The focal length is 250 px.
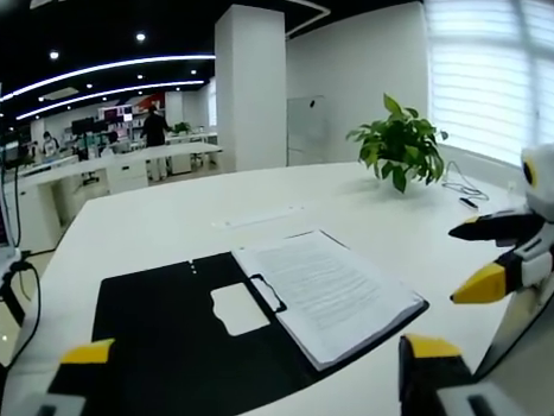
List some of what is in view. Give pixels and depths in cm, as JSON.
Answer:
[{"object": "potted plant", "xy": [400, 144], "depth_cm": 83.2}, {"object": "folder", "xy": [185, 335], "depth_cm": 27.9}]

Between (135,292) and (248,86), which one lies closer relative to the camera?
(135,292)

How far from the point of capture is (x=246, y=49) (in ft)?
8.29

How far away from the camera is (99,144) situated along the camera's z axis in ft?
13.68

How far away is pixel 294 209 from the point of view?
72.2 centimetres

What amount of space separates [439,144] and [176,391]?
8.814ft

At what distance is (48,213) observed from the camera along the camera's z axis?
1.71 meters

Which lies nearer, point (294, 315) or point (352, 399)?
point (352, 399)

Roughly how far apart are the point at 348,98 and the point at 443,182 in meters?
2.15

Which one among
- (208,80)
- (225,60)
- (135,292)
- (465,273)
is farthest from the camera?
(208,80)

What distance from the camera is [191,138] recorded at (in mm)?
4820

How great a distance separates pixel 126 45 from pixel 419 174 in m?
4.93

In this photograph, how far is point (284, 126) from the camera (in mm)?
3136

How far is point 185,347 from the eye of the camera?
259 millimetres

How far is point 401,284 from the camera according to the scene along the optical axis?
1.190ft

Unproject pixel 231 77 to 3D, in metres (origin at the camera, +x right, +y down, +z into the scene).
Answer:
(-0.497, -1.524, 2.602)

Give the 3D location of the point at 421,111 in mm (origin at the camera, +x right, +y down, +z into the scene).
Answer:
(1507, -1025, 2143)

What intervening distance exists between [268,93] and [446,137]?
96.85 inches
